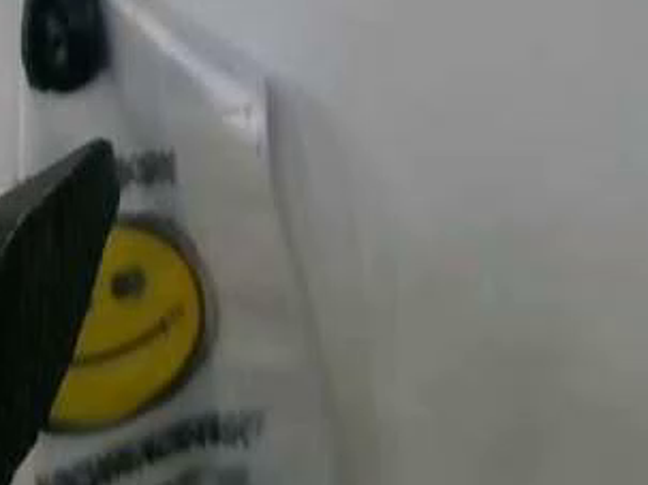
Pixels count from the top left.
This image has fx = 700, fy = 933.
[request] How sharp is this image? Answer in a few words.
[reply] Blurry and low in detail.
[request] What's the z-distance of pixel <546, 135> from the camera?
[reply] approx. 43 centimeters
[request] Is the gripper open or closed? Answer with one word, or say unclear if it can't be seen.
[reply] Unclear
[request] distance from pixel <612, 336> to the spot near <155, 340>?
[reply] approx. 32 centimeters
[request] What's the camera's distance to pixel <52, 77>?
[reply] approx. 49 centimeters
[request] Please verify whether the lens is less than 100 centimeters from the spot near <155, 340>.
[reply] yes
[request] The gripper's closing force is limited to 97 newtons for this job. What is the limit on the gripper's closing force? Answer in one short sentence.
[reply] The closing force is limited to 97 newtons.
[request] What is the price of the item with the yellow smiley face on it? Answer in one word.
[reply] Unknown
